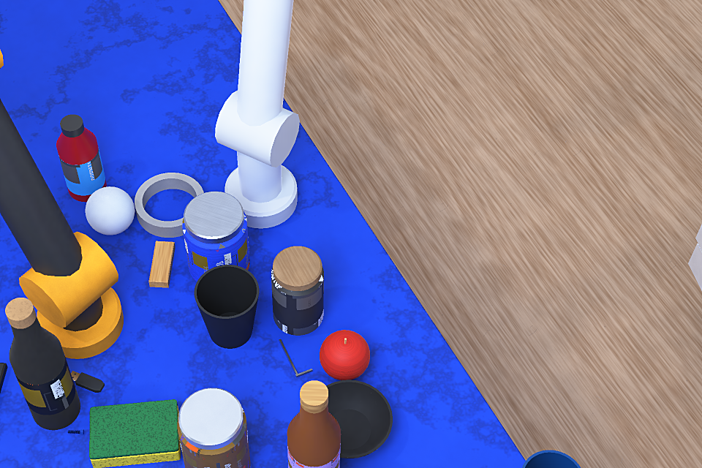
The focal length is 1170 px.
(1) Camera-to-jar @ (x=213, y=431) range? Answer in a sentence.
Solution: From the look of it, the jar @ (x=213, y=431) is 1.30 m from the camera.
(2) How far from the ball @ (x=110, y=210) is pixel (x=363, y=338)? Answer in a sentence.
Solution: Measured point to point, pixel (x=363, y=338) and the ball @ (x=110, y=210) are 0.39 m apart.
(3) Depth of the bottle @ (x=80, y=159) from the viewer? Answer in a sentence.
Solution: Along the camera's viewing axis, the bottle @ (x=80, y=159) is 1.58 m out.
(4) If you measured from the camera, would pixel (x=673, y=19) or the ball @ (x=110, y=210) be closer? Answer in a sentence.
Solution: Depth-wise, of pixel (x=673, y=19) and the ball @ (x=110, y=210), the nearer is the ball @ (x=110, y=210).
